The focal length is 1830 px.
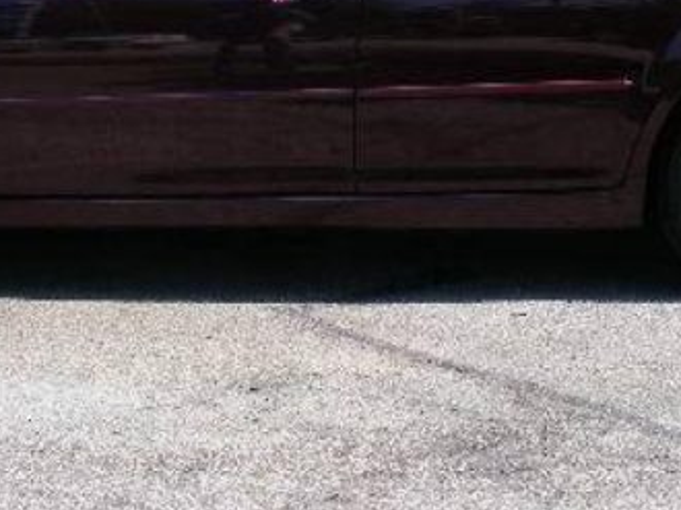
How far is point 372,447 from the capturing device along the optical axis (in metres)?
4.31

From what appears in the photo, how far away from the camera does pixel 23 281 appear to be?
5.83m

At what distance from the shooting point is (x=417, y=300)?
566 cm

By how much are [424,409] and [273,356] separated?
1.98 feet

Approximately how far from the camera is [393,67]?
546 centimetres

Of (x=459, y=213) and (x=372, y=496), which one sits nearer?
(x=372, y=496)

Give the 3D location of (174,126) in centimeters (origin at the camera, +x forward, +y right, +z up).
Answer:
(547, -50, 38)

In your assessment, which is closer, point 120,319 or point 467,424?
point 467,424

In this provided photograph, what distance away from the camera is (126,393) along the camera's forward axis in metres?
4.68

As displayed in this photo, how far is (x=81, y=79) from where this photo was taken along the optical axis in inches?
215

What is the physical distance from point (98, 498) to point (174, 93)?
1804mm

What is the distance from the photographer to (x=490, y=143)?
18.1 ft

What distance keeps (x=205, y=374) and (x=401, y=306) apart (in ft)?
3.03

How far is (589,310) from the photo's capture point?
5.56m

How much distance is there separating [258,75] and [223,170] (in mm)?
309

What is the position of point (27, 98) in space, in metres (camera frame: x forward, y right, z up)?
(5.47, -0.94, 0.47)

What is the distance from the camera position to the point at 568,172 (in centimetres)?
558

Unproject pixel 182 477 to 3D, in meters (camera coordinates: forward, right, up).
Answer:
(4.09, -0.35, -0.49)

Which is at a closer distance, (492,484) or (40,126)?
(492,484)

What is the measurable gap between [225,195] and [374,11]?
72 centimetres

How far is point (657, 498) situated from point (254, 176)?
1.94 meters
